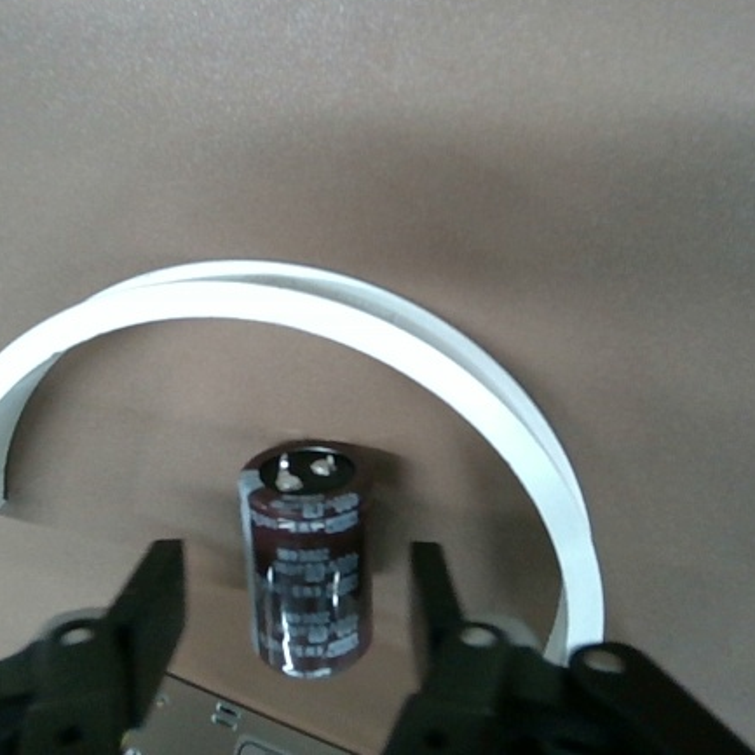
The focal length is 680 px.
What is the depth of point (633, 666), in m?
0.105
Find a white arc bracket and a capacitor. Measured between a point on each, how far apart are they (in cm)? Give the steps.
White arc bracket: pixel (244, 311), depth: about 13.1 cm
Capacitor: pixel (309, 553), depth: about 14.2 cm
Offset in the image plane: about 5.2 cm
Depth offset = 14.2 - 13.1 = 1.1 cm
Straight-line distance = sqrt(offset in the image plane^2 + depth offset^2) = sqrt(5.2^2 + 1.1^2) = 5.3 cm
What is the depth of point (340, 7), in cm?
13.1
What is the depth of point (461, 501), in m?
0.163
